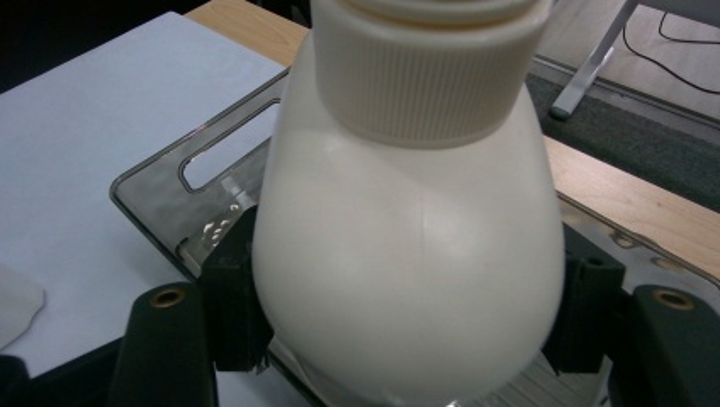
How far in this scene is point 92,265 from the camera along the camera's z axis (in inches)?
9.73

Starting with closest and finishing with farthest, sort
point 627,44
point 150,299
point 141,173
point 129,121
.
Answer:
point 150,299, point 141,173, point 129,121, point 627,44

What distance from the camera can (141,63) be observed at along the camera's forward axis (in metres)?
0.37

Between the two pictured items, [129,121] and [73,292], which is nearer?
[73,292]

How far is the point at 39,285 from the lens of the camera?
0.23 m

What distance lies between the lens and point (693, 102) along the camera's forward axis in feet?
4.25

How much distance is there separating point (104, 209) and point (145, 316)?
0.26 m

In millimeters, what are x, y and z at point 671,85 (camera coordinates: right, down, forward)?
(1146, -431, 1345)

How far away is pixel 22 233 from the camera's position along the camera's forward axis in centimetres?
26.0

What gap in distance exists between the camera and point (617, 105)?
1.28m

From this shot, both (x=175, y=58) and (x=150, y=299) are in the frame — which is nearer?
(x=150, y=299)

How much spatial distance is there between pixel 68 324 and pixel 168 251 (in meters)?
0.12

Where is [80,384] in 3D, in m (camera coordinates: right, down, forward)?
(-0.047, 0.031, 0.062)

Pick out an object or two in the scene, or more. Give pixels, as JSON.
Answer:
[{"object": "cream bottle", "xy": [408, 236]}]

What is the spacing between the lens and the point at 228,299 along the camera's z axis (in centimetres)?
7.1

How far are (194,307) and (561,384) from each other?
8.68 inches

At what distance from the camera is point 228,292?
2.80 inches

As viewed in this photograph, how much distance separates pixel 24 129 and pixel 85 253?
0.16 metres
